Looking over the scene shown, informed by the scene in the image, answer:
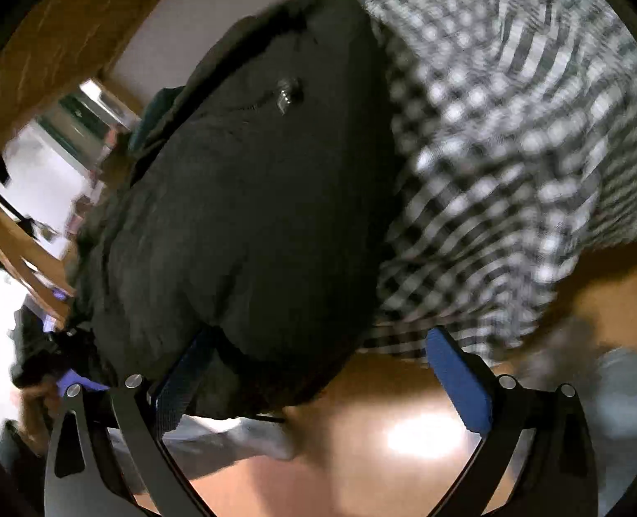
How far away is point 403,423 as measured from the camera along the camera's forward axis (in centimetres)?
38.1

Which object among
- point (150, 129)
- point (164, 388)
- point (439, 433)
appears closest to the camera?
point (164, 388)

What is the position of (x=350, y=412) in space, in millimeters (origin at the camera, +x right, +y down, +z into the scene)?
(66, 318, 455)

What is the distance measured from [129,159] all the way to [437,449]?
1656 mm

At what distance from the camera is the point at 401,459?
338mm

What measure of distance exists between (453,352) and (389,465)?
1.441 ft

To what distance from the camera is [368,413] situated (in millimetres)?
431

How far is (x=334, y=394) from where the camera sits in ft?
1.64

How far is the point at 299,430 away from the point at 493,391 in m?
0.57

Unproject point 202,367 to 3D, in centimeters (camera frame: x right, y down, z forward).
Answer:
(-5.2, 4.8, 9.7)

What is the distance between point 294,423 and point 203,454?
0.25 m

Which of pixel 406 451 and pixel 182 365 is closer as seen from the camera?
pixel 182 365

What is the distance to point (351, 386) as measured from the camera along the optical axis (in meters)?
0.49

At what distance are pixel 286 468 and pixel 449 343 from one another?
23.43 inches

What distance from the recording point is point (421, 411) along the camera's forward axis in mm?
375

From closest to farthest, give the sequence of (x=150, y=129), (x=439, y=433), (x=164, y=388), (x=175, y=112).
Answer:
(x=164, y=388)
(x=175, y=112)
(x=439, y=433)
(x=150, y=129)

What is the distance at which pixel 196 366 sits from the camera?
0.301 feet

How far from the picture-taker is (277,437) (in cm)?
45.3

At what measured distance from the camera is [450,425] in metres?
0.33

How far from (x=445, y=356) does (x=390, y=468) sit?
0.43m

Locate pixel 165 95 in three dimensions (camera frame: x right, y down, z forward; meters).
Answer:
(-0.719, -0.760, 0.848)

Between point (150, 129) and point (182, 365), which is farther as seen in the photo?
point (150, 129)

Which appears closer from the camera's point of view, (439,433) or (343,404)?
(439,433)
